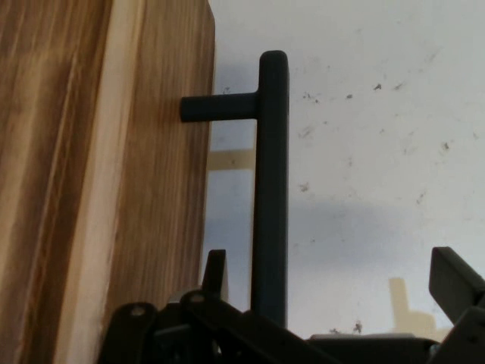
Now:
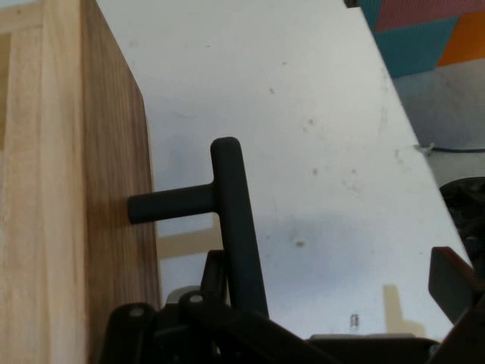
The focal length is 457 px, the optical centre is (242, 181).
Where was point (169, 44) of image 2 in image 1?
out of view
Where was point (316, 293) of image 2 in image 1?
out of view
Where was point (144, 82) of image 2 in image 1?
out of view
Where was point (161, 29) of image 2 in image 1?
out of view
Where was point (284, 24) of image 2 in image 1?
out of view
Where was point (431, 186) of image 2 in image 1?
out of view
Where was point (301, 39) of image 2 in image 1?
out of view
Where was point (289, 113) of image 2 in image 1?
out of view
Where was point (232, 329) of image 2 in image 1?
on the gripper
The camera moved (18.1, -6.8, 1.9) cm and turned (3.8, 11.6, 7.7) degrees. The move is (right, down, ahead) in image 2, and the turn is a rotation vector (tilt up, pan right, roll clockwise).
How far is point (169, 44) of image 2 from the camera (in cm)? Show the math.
Same point in image 1: out of view, so can't triangulate
Depth by eye ≈ 33.2 cm
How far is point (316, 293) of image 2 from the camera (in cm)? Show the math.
Same point in image 1: out of view, so can't triangulate
Depth by eye ≈ 25.2 cm
